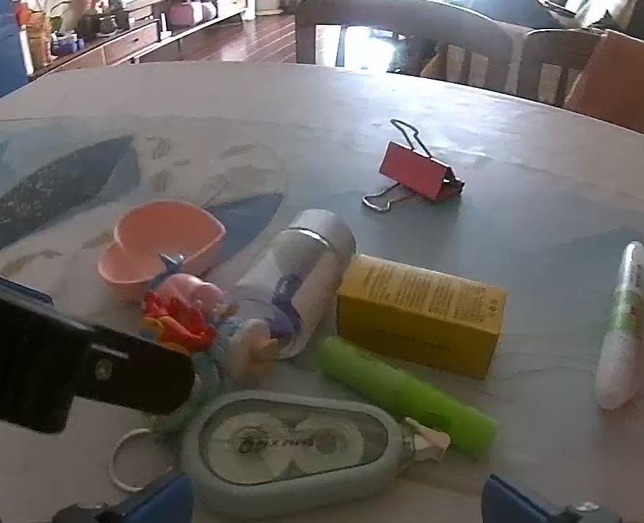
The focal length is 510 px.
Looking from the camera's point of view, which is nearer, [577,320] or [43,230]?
[577,320]

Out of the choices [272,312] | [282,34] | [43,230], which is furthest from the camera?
[282,34]

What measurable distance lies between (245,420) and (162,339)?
4.4 cm

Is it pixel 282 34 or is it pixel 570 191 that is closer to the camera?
pixel 570 191

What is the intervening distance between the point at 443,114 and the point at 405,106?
3.5cm

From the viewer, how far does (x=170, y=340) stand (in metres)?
0.184

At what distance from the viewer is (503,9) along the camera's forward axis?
1.794m

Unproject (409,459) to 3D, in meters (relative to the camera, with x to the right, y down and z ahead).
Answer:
(0.031, 0.070, 0.172)

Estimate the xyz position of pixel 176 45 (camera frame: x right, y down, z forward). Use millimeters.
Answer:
(-1065, -1643, 3502)

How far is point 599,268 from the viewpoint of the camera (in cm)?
27.7

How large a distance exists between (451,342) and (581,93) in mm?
830

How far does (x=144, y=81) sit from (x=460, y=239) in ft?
1.440

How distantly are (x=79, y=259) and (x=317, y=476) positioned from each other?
20.5 centimetres

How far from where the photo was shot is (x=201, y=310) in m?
0.202

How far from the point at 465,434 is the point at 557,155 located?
1.019ft

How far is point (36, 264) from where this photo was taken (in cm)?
28.4

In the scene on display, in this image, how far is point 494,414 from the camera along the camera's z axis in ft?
0.642

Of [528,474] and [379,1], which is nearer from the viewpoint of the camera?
[528,474]

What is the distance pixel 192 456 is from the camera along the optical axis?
0.543 ft

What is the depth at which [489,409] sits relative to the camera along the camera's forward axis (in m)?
0.198

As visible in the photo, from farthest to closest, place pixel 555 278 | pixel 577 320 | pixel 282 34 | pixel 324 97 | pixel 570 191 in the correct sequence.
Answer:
pixel 282 34 → pixel 324 97 → pixel 570 191 → pixel 555 278 → pixel 577 320

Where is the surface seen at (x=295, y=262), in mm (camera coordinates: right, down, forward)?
(-11, 0, 221)

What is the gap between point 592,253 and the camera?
0.948ft
